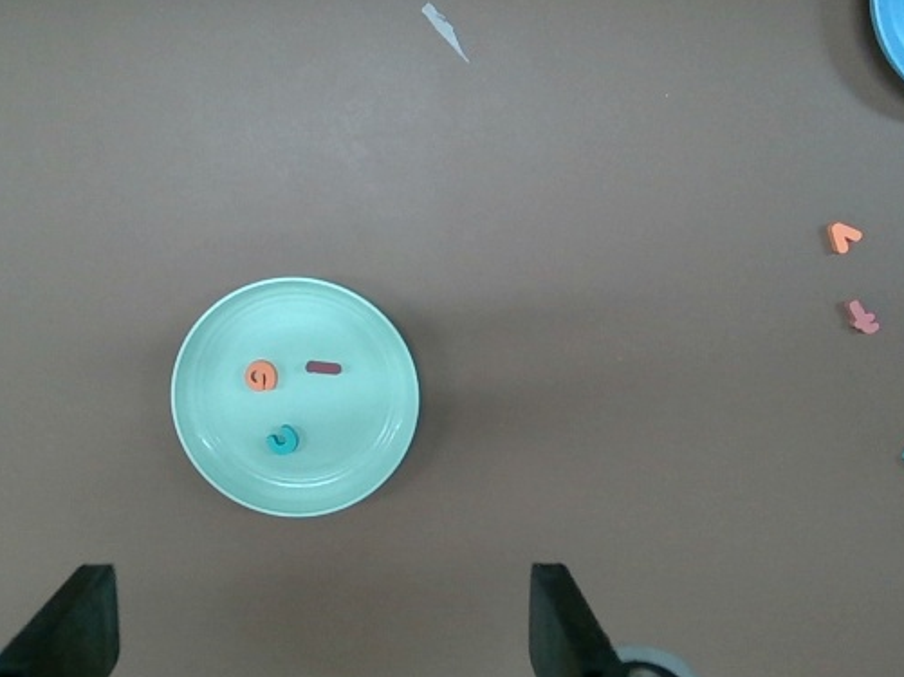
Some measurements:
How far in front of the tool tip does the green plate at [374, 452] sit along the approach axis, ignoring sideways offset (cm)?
40.8 centimetres

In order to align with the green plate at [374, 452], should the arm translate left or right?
right

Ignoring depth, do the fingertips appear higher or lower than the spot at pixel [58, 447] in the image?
lower

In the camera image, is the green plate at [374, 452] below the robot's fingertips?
no

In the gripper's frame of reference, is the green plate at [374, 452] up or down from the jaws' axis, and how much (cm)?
8.7 centimetres down

